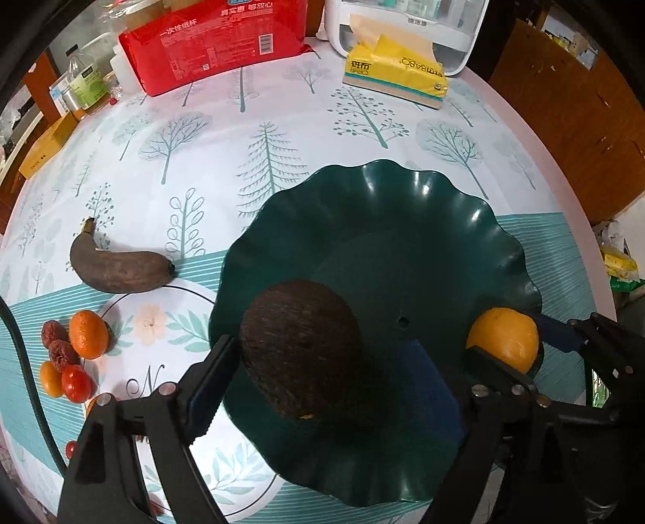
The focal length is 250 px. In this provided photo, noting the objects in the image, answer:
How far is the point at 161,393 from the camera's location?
67 mm

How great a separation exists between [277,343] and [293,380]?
0.02m

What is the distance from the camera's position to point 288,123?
8.79 inches

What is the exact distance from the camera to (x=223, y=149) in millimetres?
208

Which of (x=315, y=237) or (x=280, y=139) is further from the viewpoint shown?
(x=280, y=139)

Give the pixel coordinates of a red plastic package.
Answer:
(213, 44)

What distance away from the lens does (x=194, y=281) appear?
0.16m

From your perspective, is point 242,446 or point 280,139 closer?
point 242,446

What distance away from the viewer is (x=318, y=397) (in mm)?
102

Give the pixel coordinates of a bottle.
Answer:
(82,84)

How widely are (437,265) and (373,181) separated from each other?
78mm

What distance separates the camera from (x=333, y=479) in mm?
106

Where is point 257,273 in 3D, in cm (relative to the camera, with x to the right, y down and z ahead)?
(-3.9, 0.0, 14.8)

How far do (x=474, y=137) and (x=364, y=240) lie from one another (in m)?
0.23

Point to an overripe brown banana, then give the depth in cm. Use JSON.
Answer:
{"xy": [119, 267], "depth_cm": 13.4}

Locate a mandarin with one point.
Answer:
(88, 334)

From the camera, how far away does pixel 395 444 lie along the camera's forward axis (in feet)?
0.41

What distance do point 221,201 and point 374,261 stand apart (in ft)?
0.43

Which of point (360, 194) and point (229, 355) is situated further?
point (360, 194)

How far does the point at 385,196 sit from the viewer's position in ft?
0.58

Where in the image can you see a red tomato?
(76, 382)

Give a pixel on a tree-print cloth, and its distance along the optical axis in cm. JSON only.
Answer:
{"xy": [281, 133], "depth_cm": 21.7}

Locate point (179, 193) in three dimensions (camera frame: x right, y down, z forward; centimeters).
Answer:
(-12.8, -7.2, 19.0)
